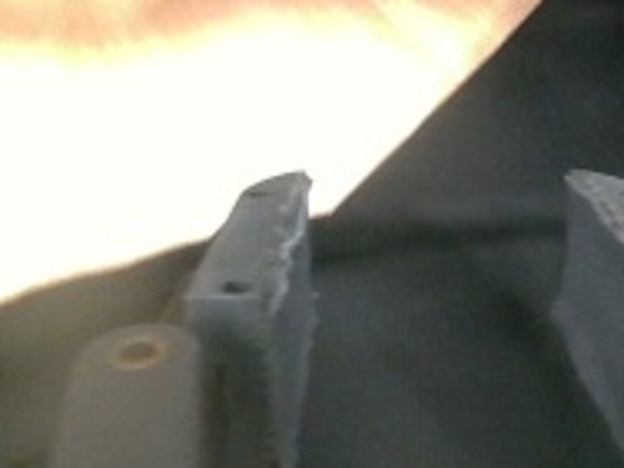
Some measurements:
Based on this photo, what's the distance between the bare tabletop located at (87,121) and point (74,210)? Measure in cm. About 2.3 cm apart.
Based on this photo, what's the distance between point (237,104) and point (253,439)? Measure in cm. About 10.5 cm apart.
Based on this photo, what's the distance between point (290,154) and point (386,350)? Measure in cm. About 5.0 cm apart.
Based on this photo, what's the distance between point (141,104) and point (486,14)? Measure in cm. About 8.5 cm apart.
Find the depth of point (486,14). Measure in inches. Its depth is about 6.6 in.
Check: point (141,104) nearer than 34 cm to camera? yep
